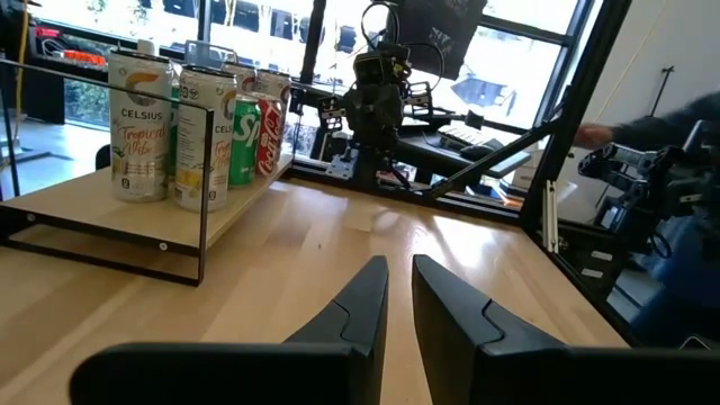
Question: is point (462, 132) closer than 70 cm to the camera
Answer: No

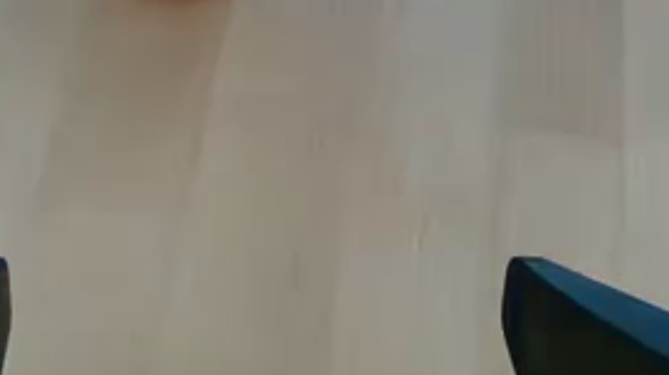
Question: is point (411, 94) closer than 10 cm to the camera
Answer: No

